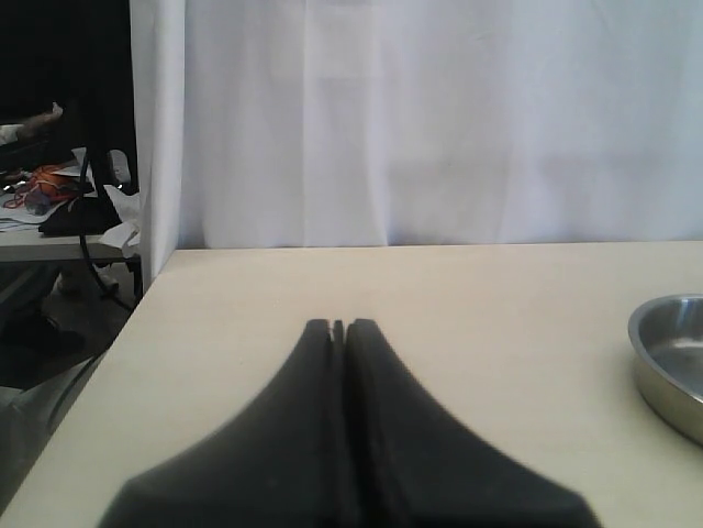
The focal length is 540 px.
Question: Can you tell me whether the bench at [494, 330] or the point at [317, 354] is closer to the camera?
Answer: the point at [317, 354]

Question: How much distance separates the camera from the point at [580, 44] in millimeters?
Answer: 605 mm

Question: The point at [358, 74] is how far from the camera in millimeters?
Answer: 617 mm

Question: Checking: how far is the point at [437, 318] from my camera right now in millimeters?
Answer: 541 mm

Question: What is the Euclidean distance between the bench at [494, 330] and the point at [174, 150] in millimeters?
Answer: 416 mm

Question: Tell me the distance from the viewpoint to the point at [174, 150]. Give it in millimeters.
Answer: 643 mm

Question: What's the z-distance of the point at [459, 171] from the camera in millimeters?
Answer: 670 mm

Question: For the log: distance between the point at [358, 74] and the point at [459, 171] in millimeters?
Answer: 171 mm

